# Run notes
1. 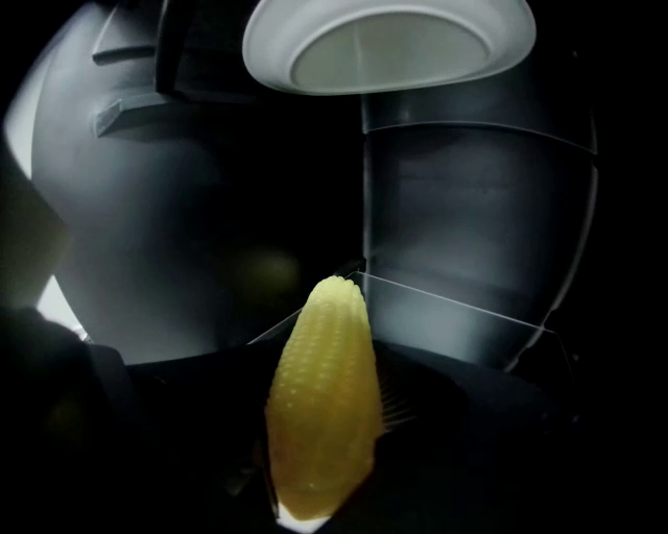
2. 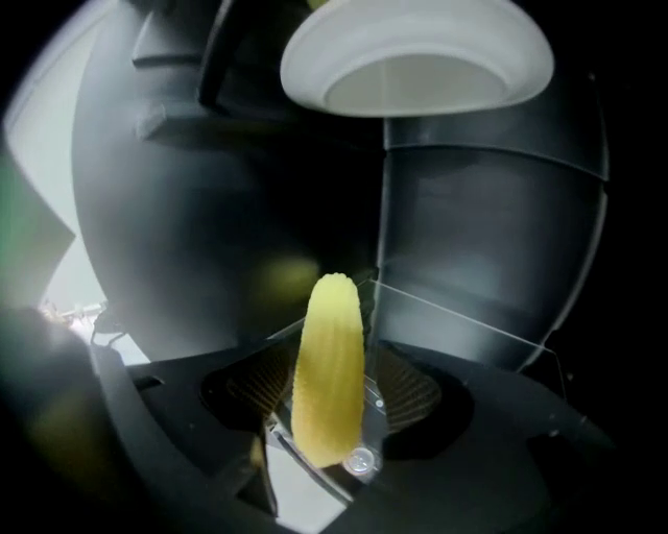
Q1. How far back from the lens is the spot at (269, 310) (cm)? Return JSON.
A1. {"answer_cm": 15.3}

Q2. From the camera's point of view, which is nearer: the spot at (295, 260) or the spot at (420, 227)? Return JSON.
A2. {"answer": "spot at (295, 260)"}

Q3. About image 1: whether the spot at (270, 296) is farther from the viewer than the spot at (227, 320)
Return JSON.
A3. {"answer": true}

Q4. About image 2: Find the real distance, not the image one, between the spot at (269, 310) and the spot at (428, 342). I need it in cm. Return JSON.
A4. {"answer_cm": 25.5}

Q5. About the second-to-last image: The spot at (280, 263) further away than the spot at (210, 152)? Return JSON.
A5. {"answer": true}

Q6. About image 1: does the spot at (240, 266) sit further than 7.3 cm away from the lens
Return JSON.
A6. {"answer": true}

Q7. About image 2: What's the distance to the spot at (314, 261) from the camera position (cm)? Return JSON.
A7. {"answer_cm": 17.8}

